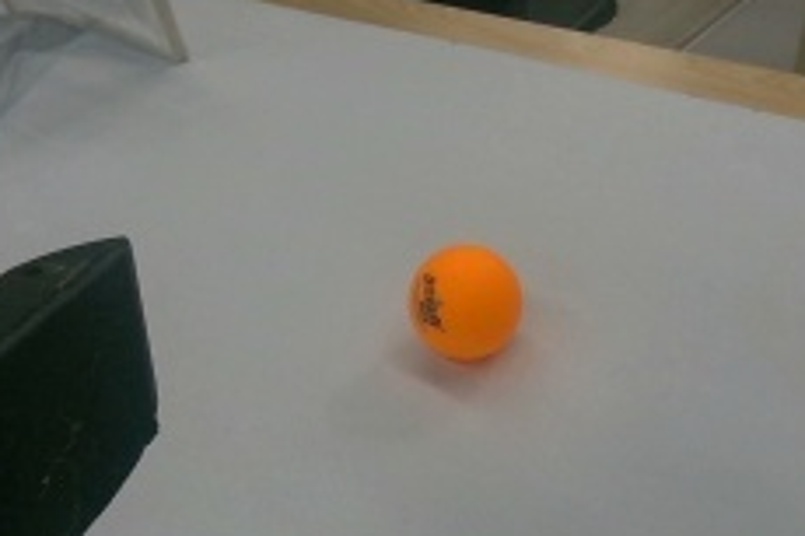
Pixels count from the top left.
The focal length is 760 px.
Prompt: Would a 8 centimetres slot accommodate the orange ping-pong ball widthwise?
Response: Yes.

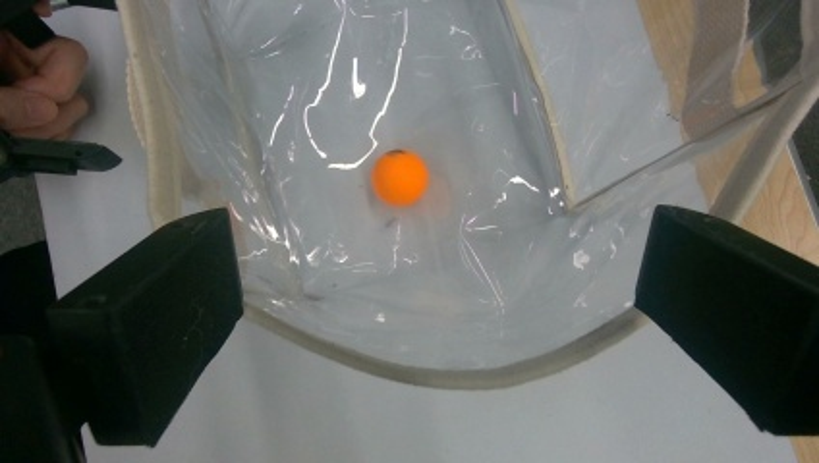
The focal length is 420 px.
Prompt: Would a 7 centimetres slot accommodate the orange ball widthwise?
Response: Yes.

